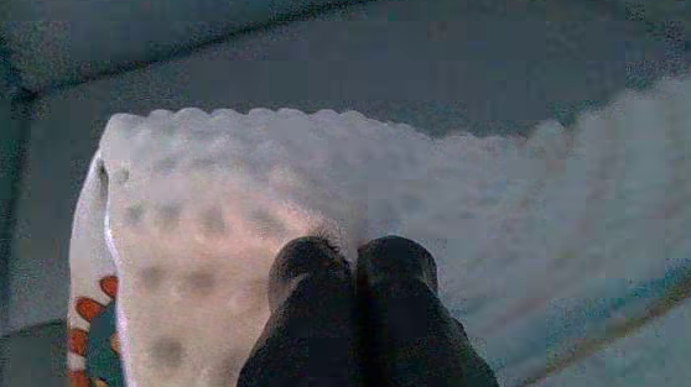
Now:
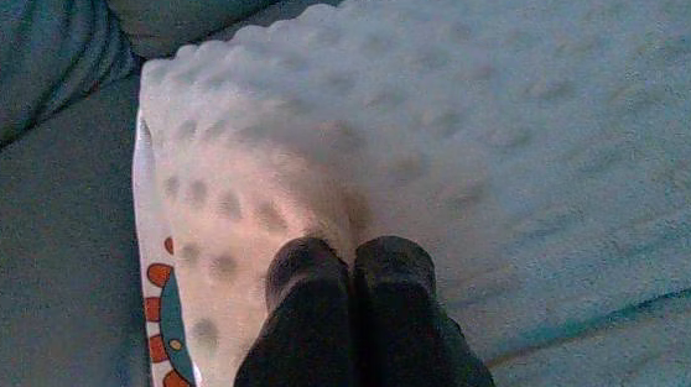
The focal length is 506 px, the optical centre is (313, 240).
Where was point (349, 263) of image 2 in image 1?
on the gripper
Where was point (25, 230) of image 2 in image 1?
out of view
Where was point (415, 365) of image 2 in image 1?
on the gripper
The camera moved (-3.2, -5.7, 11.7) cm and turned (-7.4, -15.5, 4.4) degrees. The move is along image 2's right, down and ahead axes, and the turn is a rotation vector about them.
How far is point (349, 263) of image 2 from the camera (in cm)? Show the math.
In image 1: it moves with the camera, so can't triangulate
Depth ≈ 9.5 cm
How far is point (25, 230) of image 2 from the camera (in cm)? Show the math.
In image 1: out of view, so can't triangulate
Depth ≈ 33.0 cm
